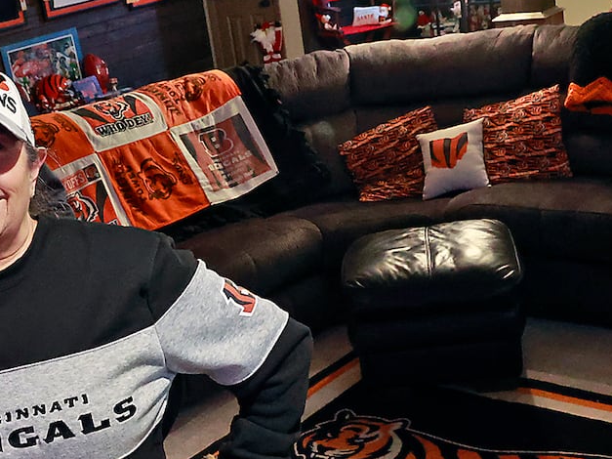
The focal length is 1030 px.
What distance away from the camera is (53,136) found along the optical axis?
159 inches

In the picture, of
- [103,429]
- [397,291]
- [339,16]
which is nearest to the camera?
[103,429]

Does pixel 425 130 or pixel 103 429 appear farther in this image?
pixel 425 130

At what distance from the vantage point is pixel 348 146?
4.51 meters

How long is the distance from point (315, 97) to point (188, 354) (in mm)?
3457

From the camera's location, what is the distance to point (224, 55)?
8596mm

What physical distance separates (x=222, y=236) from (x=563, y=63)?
1569mm

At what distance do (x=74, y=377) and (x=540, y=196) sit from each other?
297cm

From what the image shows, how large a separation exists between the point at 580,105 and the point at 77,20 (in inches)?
173

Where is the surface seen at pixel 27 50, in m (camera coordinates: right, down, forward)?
(-1.91, -1.22, 6.97)

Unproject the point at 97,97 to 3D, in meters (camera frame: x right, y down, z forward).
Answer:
(-1.34, -0.84, 6.54)

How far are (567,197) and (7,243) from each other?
116 inches

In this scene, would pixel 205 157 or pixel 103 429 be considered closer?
pixel 103 429

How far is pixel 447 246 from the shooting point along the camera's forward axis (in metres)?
3.50

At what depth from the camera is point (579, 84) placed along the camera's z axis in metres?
4.16

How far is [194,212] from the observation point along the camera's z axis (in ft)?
13.9

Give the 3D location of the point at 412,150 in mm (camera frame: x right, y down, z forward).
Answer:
(441, -327, 4379)

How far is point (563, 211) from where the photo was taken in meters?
3.80

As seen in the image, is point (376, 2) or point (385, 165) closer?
point (385, 165)

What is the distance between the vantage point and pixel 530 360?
3694mm

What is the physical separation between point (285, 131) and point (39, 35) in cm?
326

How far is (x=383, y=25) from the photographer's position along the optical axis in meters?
8.30

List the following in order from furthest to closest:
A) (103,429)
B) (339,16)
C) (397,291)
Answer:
(339,16) → (397,291) → (103,429)
